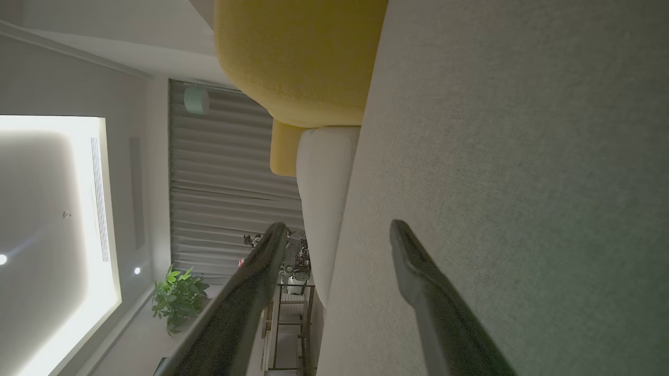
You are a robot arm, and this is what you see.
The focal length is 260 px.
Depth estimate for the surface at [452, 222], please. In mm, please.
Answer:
174mm
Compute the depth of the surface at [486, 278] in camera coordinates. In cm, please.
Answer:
14.6cm
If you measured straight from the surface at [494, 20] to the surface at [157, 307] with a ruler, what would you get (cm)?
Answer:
400.9cm
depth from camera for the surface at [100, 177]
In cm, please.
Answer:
266.6cm
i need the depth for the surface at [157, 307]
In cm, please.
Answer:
314.7cm
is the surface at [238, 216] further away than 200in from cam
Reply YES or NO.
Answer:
NO
